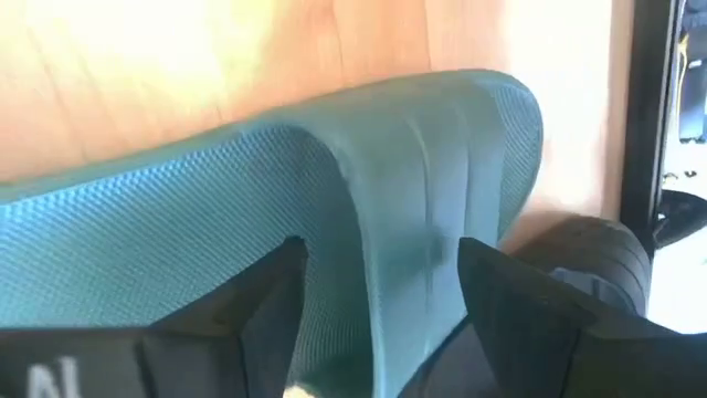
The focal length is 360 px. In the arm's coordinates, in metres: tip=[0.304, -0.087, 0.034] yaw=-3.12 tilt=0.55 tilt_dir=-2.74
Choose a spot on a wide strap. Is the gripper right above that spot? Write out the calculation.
Wide strap: at (414, 210)
Spot straight below the gripper: (386, 261)
Error right in the image: about 0.006 m
Error up in the image: about 0.016 m
Image right, in the arm's axes = (cos(yaw), sin(yaw)) = (cos(-3.12), sin(-3.12)) = (-1.000, -0.022)
Image up, in the arm's axes = (-sin(yaw), cos(yaw)) = (0.022, -1.000)
Move = error right * image right + error up * image up = 0.006 * (-1.000, -0.022) + 0.016 * (0.022, -1.000) = (-0.006, -0.016) m
Target = tip + move = (0.304, -0.087) + (-0.006, -0.016) = (0.298, -0.103) m
Length of the move = sqrt((-0.006)^2 + (-0.016)^2) = 0.017 m
Lined up (within 0.02 m)? 0.017 < 0.02, so yes
